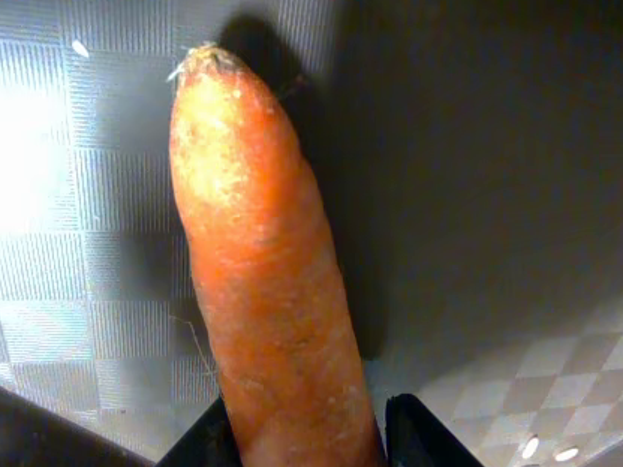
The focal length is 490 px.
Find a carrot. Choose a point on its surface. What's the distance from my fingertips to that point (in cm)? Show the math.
Where the fingertips would meet: at (310, 420), depth ≈ 9.5 cm
Carrot: at (267, 277), depth ≈ 6.3 cm
Ahead = object depth − fingertip depth = 6.3 − 9.5 = -3.2 cm
Right of the fingertips ≈ -0.5 cm
Down from the fingertips ≈ -3.0 cm
Distance = √(ahead² + right² + down²) = √((-3.2)² + (-0.5)² + (-3.0)²) = 4.4 cm
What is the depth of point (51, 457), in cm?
8.5
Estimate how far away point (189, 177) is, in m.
0.059
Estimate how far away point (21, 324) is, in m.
0.076
